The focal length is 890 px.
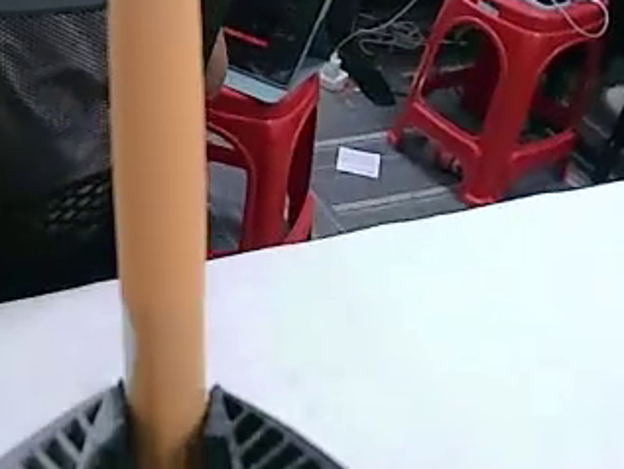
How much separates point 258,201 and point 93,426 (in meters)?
1.583

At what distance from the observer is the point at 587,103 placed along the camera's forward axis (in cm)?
249.1

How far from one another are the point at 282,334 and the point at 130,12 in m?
0.509

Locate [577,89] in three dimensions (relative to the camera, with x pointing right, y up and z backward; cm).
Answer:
(69.5, 38.3, -247.0)

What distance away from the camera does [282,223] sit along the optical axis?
1.777 metres

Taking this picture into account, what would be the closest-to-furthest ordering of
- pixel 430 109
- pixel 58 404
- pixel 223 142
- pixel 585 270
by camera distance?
pixel 58 404, pixel 585 270, pixel 223 142, pixel 430 109

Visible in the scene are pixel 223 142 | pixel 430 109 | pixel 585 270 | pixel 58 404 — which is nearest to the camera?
pixel 58 404

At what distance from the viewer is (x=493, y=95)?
7.781 feet

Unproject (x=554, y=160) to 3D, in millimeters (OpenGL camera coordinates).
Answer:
(641, 198, -2490)

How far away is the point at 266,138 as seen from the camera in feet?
5.270

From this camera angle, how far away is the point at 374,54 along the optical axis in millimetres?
2813

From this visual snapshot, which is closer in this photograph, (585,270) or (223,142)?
(585,270)

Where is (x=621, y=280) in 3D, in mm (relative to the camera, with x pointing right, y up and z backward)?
(235, -36, -720)

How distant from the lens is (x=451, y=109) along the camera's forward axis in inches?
99.10

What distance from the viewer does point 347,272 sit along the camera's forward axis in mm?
668

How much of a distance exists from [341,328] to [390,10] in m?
2.425

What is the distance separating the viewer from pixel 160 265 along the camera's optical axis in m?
0.114

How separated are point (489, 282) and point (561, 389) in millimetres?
105

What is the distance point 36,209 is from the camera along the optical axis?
0.792 m

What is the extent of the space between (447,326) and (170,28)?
0.555 m

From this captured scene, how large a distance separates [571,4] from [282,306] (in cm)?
189.5

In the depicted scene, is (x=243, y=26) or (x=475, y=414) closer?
(x=475, y=414)

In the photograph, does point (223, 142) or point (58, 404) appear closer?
point (58, 404)
